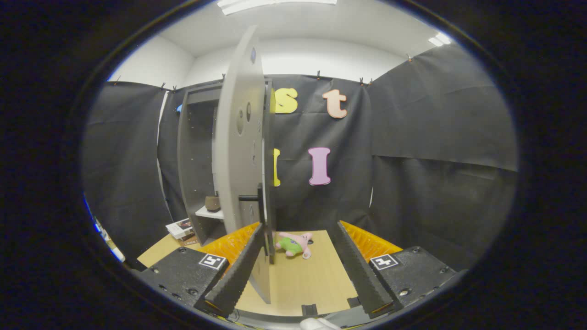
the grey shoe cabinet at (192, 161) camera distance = 57 cm
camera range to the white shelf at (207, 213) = 56 cm
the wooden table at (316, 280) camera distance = 50 cm
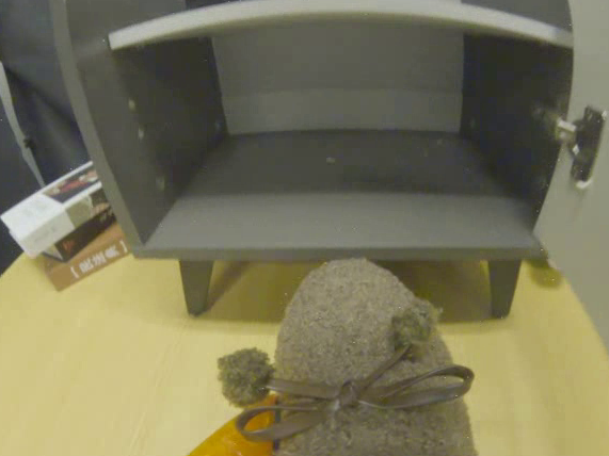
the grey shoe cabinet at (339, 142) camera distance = 46 cm
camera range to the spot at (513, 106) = 30 cm
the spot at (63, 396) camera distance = 27 cm
